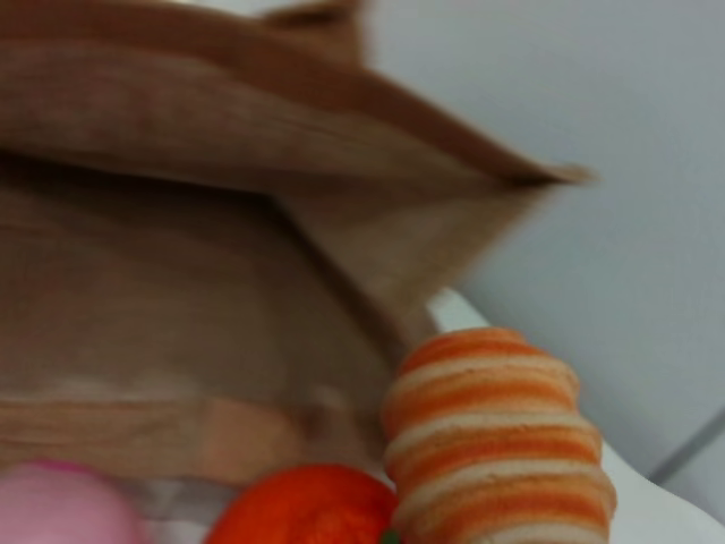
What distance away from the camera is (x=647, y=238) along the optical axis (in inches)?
15.18

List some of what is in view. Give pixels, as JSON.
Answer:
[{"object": "bread", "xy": [493, 443]}]

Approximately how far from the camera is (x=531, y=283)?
44.4 centimetres

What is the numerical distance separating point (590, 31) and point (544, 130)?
60mm

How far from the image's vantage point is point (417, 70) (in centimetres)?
45.0

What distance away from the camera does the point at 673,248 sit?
37.8 centimetres

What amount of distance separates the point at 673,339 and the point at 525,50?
186 millimetres

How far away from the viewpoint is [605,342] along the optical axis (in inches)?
16.67

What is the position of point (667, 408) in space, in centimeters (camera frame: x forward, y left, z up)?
(40.9, -17.6, -8.0)

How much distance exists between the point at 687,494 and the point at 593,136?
21.9 centimetres

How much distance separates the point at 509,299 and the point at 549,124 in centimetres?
12.0

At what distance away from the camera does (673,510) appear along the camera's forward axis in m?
0.378

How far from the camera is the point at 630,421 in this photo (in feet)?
1.401

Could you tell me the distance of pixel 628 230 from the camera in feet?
1.284

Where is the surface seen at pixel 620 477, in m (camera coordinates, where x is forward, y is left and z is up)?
(0.381, -0.137, -0.112)
